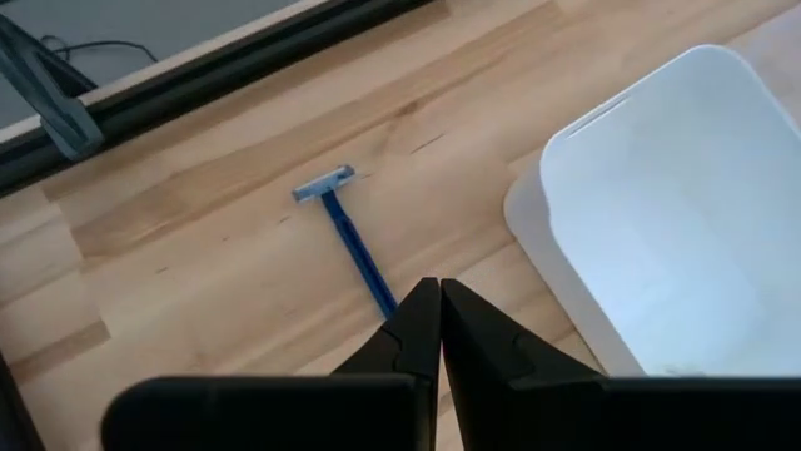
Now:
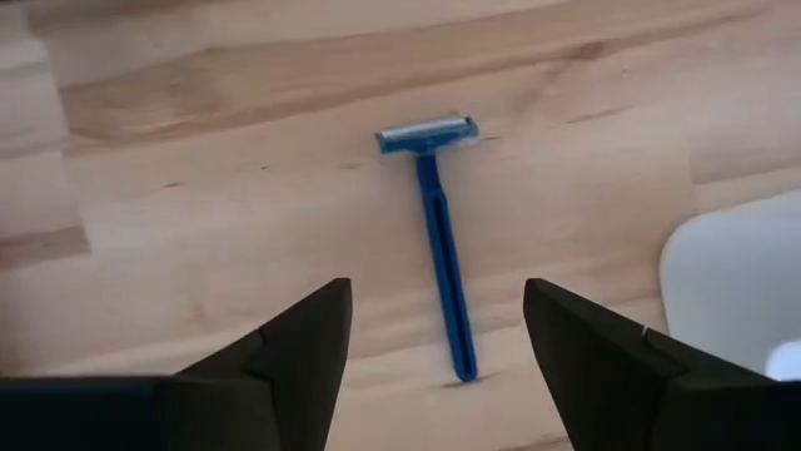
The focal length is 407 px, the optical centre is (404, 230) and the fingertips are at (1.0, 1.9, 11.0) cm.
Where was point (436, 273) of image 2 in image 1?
[361, 273]
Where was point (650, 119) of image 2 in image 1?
[462, 135]
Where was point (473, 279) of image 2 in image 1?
[390, 269]
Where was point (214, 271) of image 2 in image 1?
[205, 321]
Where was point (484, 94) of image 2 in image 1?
[354, 151]
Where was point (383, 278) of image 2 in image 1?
[326, 287]
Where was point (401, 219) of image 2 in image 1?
[325, 243]
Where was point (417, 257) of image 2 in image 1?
[344, 265]
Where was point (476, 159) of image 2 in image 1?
[362, 190]
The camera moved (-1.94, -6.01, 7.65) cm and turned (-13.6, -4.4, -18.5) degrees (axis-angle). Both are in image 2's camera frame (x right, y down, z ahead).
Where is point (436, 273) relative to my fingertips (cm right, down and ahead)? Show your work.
Match in image 1: (361, 273)
Lens distortion: small
Without the rotation = (361, 273) rotated by (13.6, 4.4, 18.5) degrees = (396, 167)
Disparity in y = 167 − 273 = -106 px
Pixels from centre = 167 − 230 = -63 px
Depth = (focal length × move down − pixels from centre × move ahead) ÷ disparity = (407 × (-6.01) − (-63) × 7.65) ÷ (-106) = (-2446.07 − (-481.95)) ÷ (-106) = -1964.12 ÷ (-106) = 18.5 cm
Right of the camera = (x − centre x) × depth ÷ focal length = (436 − 404) × 18.5 ÷ 407 = 1.5 cm
Down from the camera = (y − centre y) × depth ÷ focal length = (273 − 230) × 18.5 ÷ 407 = 2.0 cm
From the fingertips = (right, down, depth) − fingertips = (1.5, 2.0, 18.5) − (1.0, 1.9, 11.0) = (0.5, 0.1, 7.5) cm
Between the fingers? no
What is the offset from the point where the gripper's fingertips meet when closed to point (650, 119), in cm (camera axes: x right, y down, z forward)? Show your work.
Match in image 1: (462, 135)
Lens distortion: small
Without the rotation = (462, 135) rotated by (13.6, 4.4, 18.5) degrees = (547, 56)
Disparity in x = 547 − 650 = -103 px
Pixels from centre = 547 − 404 = 143 px
Depth = (focal length × move right − pixels from centre × move ahead) ÷ disparity = (407 × (-1.94) − 143 × 7.65) ÷ (-103) = (-789.58 − 1093.95) ÷ (-103) = -1883.53 ÷ (-103) = 18.3 cm
Right of the camera = (x − centre x) × depth ÷ focal length = (650 − 404) × 18.3 ÷ 407 = 11.1 cm
Down from the camera = (y − centre y) × depth ÷ focal length = (119 − 230) × 18.3 ÷ 407 = -5.0 cm
From the fingertips = (right, down, depth) − fingertips = (11.1, -5.0, 18.3) − (1.0, 1.9, 11.0) = (10.1, -6.9, 7.3) cm
Between the fingers? no
